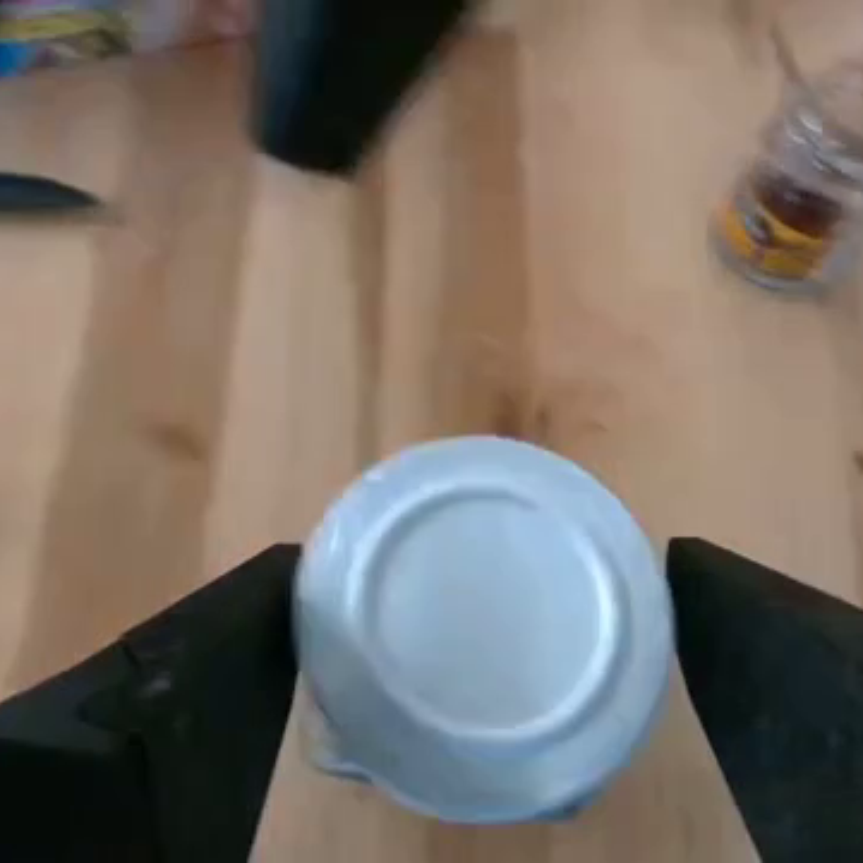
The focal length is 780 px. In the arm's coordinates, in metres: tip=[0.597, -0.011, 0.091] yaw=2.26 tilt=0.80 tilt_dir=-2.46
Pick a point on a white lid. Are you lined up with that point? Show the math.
White lid: at (483, 602)
Where the gripper would land if lowered straight down: (477, 573)
Error right in the image ≈ -0.001 m
Error up in the image ≈ -0.009 m
Image right, in the arm's axes = (cos(yaw), sin(yaw)) = (cos(2.26), sin(2.26)) = (-0.636, 0.772)
Image up, in the arm's axes = (-sin(yaw), cos(yaw)) = (-0.772, -0.636)
Move = error right × image right + error up × image up = -0.001 × (-0.636, 0.772) + (-0.009) × (-0.772, -0.636) = (0.008, 0.005) m
Target = tip + move = (0.597, -0.011) + (0.008, 0.005) = (0.605, -0.006) m
Length of the move = √(0.008² + 0.005²) = 0.009 m
Lined up (within 0.02 m)? 0.009 < 0.02, so yes
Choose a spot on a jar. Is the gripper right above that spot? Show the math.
Jar: at (849, 133)
Where the gripper would land if lowered straight down: (477, 573)
Error right in the image ≈ 0.101 m
Error up in the image ≈ 0.121 m
Image right, in the arm's axes = (cos(yaw), sin(yaw)) = (cos(2.26), sin(2.26)) = (-0.636, 0.772)
Image up, in the arm's axes = (-sin(yaw), cos(yaw)) = (-0.772, -0.636)
Move = error right × image right + error up × image up = 0.101 × (-0.636, 0.772) + 0.121 × (-0.772, -0.636) = (-0.158, 0.001) m
Target = tip + move = (0.597, -0.011) + (-0.158, 0.001) = (0.439, -0.010) m
Length of the move = √((-0.158)² + 0.001²) = 0.158 m
Lined up (within 0.02 m)? 0.158 ≥ 0.02, so no
